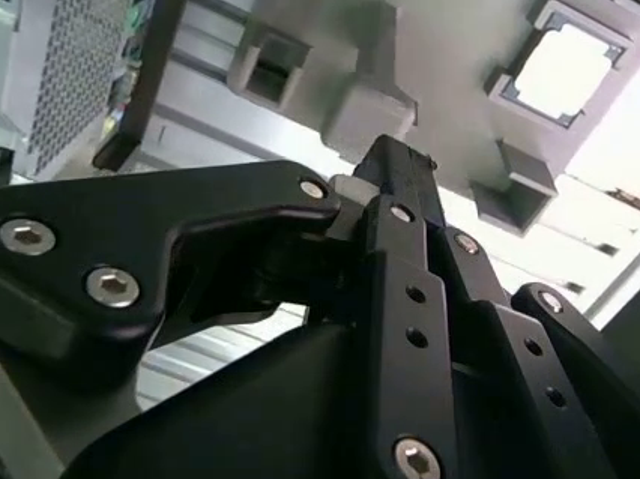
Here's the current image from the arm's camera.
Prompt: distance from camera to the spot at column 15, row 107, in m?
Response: Estimated at 0.214 metres.

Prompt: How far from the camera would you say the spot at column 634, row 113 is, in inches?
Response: It's about 13.8 inches away.

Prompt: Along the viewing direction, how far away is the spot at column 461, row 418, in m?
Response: I'd estimate 0.083 metres.

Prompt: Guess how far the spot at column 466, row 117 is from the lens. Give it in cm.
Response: 35.8 centimetres.

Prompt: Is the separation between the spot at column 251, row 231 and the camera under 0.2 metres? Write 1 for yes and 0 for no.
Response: 1

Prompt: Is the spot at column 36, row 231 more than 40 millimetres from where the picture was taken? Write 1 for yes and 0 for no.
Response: 1

